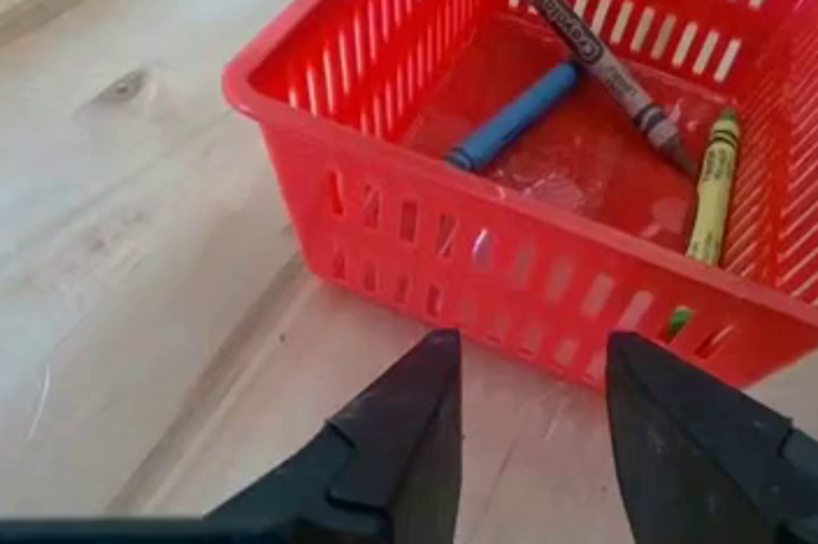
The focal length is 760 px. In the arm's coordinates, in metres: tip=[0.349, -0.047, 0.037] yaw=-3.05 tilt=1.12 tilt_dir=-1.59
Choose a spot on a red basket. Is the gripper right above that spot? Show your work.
Red basket: pixel (526, 256)
Going straight down, the gripper lands at: (469, 498)
Offset right in the picture ≈ -0.001 m
Offset up in the picture ≈ 0.022 m
Picture right, in the arm's axes = (cos(yaw), sin(yaw)) = (cos(-3.05), sin(-3.05)) = (-0.996, -0.091)
Picture up, in the arm's axes = (-sin(yaw), cos(yaw)) = (0.091, -0.996)
Move = offset right × picture right + offset up × picture up = -0.001 × (-0.996, -0.091) + 0.022 × (0.091, -0.996) = (0.003, -0.022) m
New position = tip + move = (0.349, -0.047) + (0.003, -0.022) = (0.352, -0.069) m
Distance to move = √(0.003² + (-0.022)²) = 0.022 m
Lined up (within 0.02 m)? 0.022 ≥ 0.02, so no
